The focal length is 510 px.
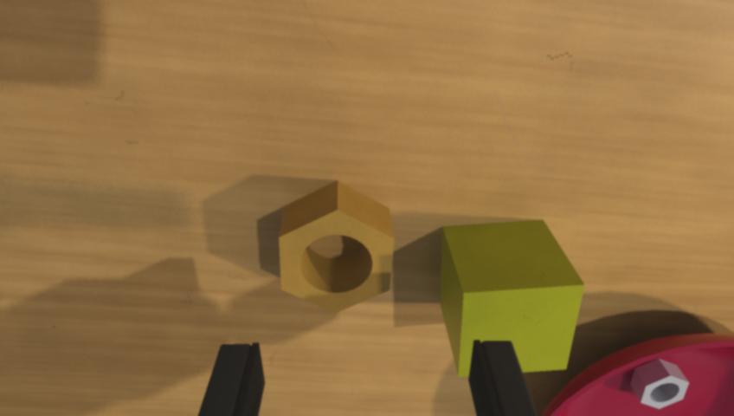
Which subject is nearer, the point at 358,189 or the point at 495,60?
the point at 495,60

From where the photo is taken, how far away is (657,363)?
0.759 feet

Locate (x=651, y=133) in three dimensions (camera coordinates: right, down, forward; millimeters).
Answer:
(99, -26, 179)

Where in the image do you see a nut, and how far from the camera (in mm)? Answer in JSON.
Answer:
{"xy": [336, 274], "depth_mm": 192}

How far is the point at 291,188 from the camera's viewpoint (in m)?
0.184

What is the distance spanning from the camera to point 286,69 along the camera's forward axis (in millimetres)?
162

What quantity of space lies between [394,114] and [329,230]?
4.4 centimetres

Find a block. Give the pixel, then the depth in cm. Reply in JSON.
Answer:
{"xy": [509, 292], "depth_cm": 16.3}

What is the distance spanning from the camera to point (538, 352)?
0.178m

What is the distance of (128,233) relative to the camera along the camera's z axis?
19.0cm

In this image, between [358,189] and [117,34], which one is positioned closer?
[117,34]

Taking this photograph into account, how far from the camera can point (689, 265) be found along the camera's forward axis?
0.693 ft

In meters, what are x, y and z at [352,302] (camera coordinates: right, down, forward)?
(-0.005, 0.034, 0.186)

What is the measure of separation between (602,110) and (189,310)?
174mm

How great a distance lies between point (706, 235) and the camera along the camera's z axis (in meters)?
0.203

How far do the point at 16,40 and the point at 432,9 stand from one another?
0.410ft

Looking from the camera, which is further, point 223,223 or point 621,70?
point 223,223

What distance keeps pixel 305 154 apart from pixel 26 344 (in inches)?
5.87

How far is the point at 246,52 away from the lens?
159 millimetres
